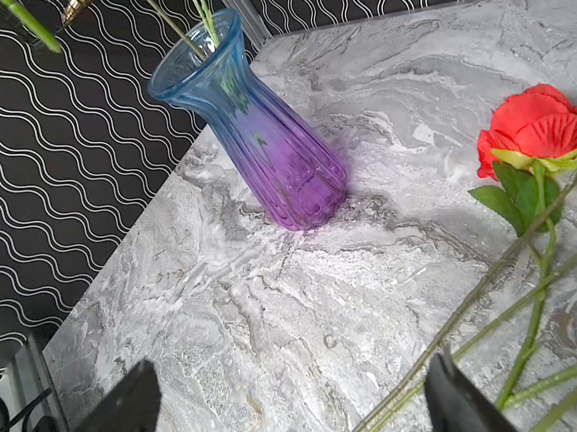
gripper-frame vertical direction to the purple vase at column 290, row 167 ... down
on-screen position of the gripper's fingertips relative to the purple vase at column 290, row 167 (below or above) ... below
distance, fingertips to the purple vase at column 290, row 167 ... 27 cm
